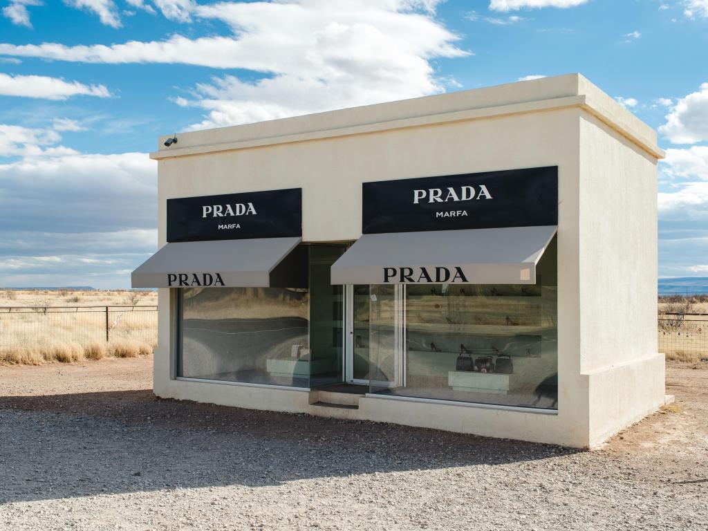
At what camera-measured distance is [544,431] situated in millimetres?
9109

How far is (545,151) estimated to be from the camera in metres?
9.31

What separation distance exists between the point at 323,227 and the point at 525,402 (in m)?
4.06

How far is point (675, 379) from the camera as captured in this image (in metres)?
15.8

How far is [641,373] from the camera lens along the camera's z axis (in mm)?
10875

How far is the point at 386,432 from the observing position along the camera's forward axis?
9.85 metres

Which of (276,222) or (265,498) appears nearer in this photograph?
(265,498)

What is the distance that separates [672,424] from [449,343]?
3626 mm

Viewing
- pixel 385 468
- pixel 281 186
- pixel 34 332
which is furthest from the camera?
pixel 34 332

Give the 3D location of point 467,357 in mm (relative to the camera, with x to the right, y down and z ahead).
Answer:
(1576, 1277, 9969)

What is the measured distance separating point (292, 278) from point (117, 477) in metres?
4.81

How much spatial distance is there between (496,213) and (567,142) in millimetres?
1292

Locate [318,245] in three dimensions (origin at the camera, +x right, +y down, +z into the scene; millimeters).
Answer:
(-585, -324, 11750)

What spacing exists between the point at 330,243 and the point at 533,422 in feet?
14.4

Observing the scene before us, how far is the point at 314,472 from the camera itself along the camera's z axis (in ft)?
25.6

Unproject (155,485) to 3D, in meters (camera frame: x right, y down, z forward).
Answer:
(-2.00, 2.21, 7.19)

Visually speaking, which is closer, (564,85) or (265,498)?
(265,498)

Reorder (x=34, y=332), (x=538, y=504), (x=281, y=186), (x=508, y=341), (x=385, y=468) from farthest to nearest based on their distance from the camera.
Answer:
(x=34, y=332) > (x=281, y=186) > (x=508, y=341) > (x=385, y=468) > (x=538, y=504)

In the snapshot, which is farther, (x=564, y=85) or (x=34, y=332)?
(x=34, y=332)

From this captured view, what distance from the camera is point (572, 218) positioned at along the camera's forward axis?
9.06 m

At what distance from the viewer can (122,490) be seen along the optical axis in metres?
7.00

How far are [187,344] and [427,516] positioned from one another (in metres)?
7.59

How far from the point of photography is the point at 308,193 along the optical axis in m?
11.4
